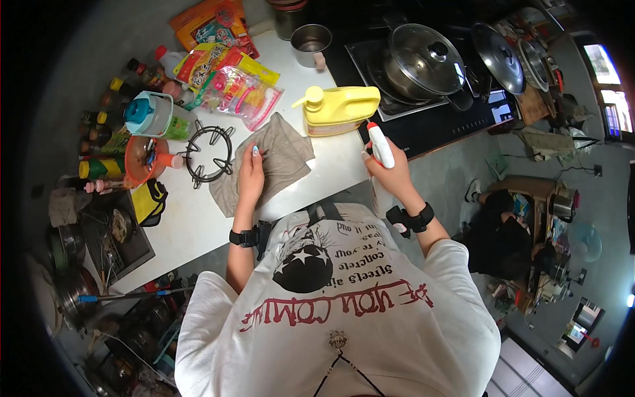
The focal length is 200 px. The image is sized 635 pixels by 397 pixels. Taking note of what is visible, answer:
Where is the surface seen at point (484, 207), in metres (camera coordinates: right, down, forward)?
(1.188, -0.011, 1.288)

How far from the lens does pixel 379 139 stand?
0.30 m

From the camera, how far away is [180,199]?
20.48 inches

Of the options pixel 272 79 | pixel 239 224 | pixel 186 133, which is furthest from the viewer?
pixel 272 79

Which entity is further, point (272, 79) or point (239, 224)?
point (272, 79)

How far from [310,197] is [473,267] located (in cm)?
174.5

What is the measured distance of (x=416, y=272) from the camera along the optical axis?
27.9 centimetres

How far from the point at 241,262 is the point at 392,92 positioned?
590mm

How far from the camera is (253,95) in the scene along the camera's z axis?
0.46 meters

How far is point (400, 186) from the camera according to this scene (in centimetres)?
33.7

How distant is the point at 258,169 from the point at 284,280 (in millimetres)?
245

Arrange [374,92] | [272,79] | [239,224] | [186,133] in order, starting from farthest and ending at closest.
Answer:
[272,79] > [186,133] > [239,224] > [374,92]

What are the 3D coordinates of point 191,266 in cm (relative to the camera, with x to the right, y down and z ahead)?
(-114.7, 46.9, 130.4)

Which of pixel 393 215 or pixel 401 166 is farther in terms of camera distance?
pixel 393 215

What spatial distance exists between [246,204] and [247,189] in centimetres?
3.0

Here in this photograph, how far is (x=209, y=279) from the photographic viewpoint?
0.893 feet

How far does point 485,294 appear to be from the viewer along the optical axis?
173.5cm

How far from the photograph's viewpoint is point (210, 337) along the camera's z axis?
17.9 cm

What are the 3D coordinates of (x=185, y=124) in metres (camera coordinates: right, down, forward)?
(-0.393, -0.221, 0.401)

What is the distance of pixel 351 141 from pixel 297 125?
0.15 m

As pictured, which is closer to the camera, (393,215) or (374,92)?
(374,92)

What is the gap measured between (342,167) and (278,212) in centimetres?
21.3

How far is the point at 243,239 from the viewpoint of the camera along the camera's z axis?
37.6cm
